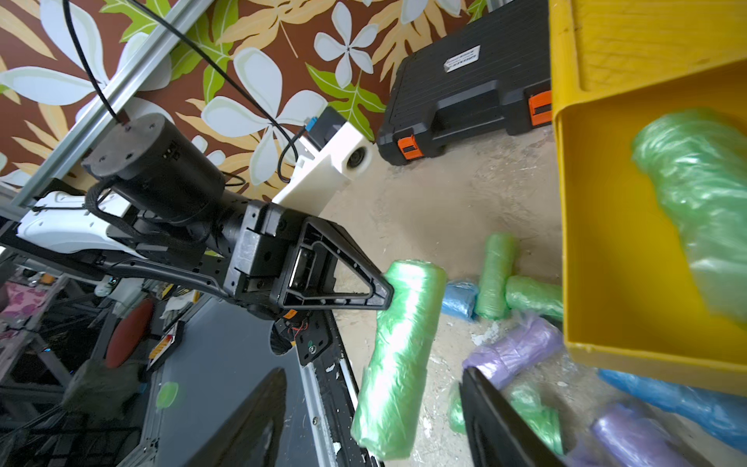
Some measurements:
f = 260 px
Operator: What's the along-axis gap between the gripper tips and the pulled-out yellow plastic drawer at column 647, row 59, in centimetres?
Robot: 10.8 cm along the approach axis.
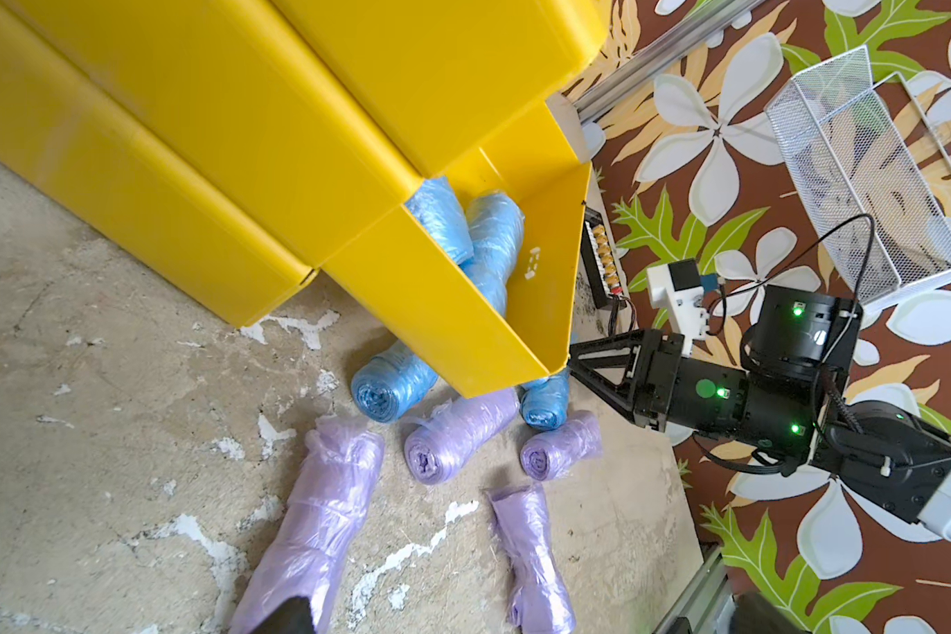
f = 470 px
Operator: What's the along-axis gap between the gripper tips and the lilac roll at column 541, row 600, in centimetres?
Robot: 16.5 cm along the approach axis.
